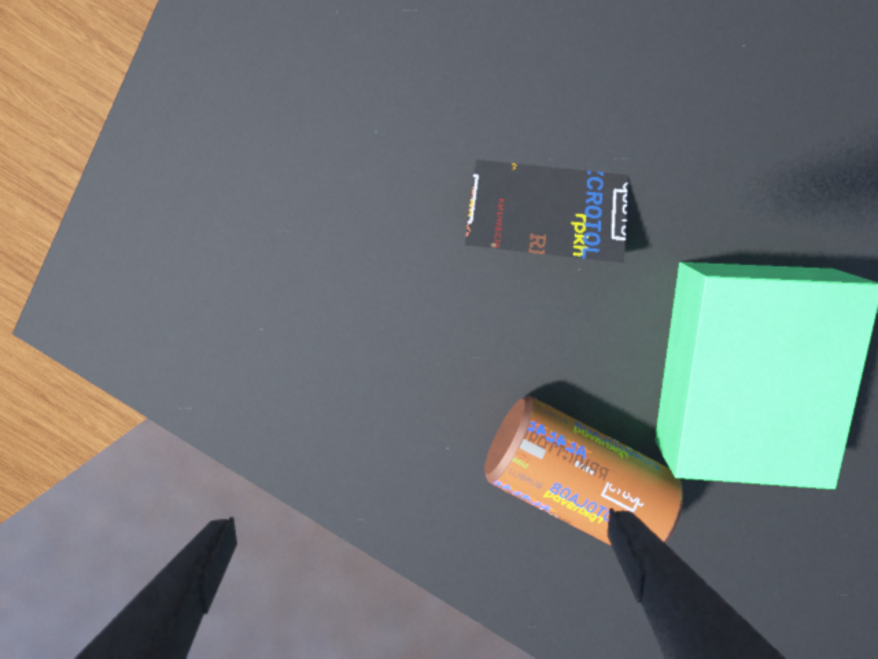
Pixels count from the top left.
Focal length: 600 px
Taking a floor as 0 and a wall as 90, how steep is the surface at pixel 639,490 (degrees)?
~38 degrees

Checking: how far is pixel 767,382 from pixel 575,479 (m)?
~0.132 m

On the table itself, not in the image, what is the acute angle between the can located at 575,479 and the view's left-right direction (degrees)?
~27 degrees

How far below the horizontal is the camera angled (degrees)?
~74 degrees

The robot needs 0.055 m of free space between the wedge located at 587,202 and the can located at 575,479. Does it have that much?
yes

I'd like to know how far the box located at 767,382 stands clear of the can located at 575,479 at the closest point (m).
~0.005 m

